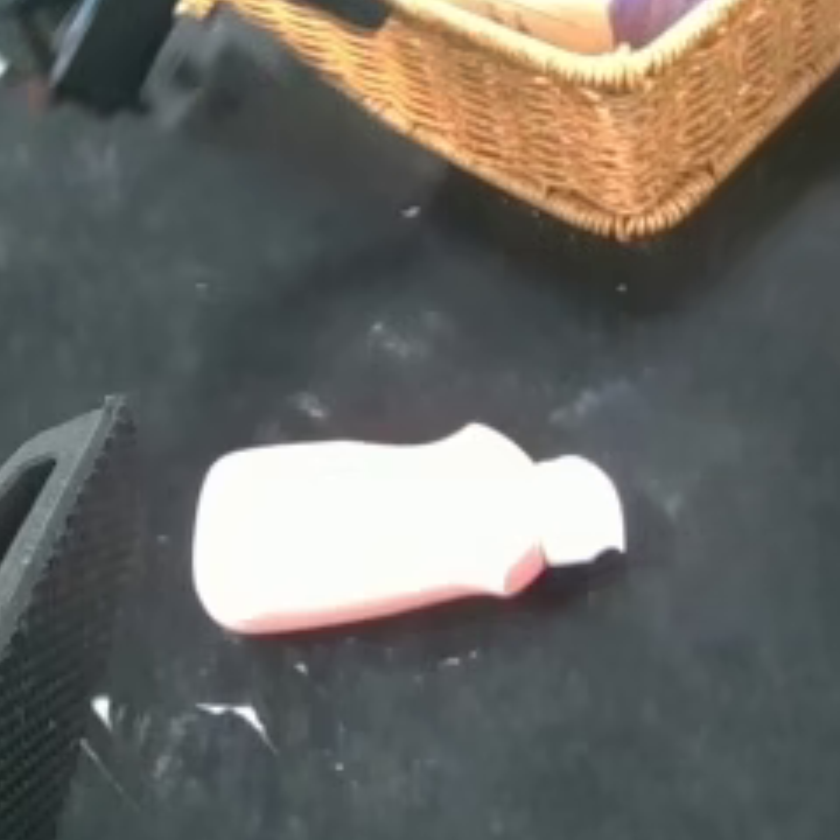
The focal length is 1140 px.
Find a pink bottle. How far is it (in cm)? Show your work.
Location: (355, 530)
Edges: (193, 551), (613, 491)
Span in pixels = √((613 − 193)² + (551 − 491)²) = 424 px
Physical span ≈ 11.7 cm
Distance = focal length × physical span ÷ span in pixels = 1140 × 11.7 ÷ 424 = 31.5 cm
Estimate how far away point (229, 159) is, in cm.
44.8
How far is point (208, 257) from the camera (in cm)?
41.9
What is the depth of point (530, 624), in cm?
31.0
